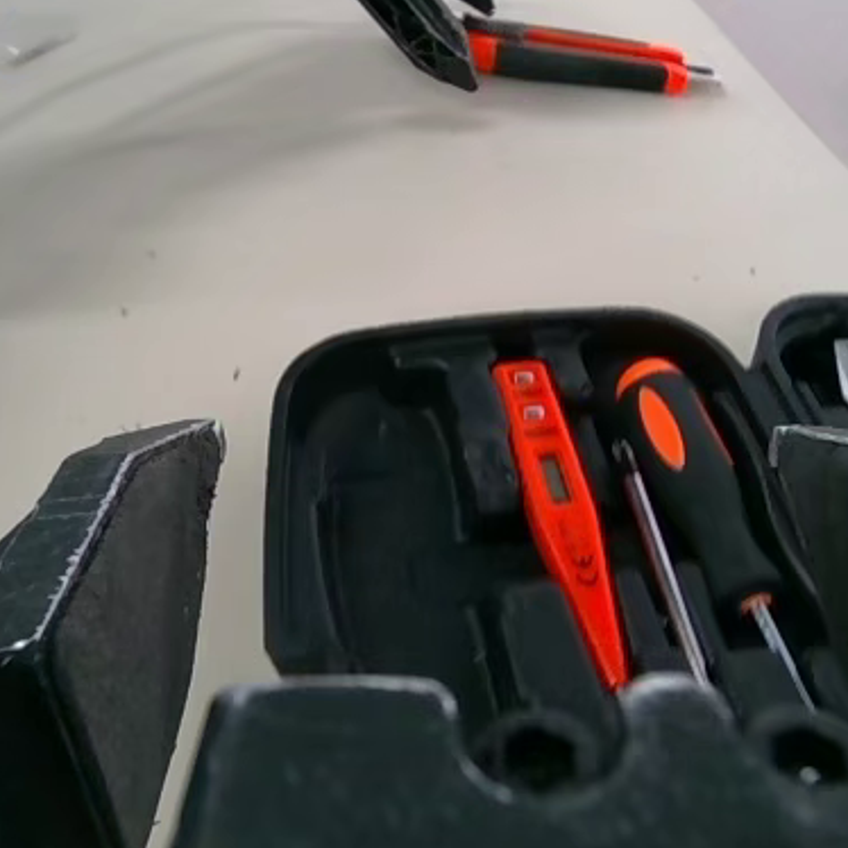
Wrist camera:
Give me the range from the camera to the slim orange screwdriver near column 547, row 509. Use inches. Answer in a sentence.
The z-distance from the camera to the slim orange screwdriver near column 547, row 509 is 9.4 inches.
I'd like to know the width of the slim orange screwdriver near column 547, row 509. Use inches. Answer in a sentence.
In reality, the slim orange screwdriver near column 547, row 509 is 0.7 inches wide.
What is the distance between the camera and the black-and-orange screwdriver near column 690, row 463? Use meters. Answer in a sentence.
Relative to the camera, the black-and-orange screwdriver near column 690, row 463 sits at a depth of 0.251 meters.
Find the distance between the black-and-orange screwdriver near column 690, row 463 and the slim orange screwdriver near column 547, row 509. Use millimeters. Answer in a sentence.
The segment joining the black-and-orange screwdriver near column 690, row 463 and the slim orange screwdriver near column 547, row 509 has a length of 44 millimeters.
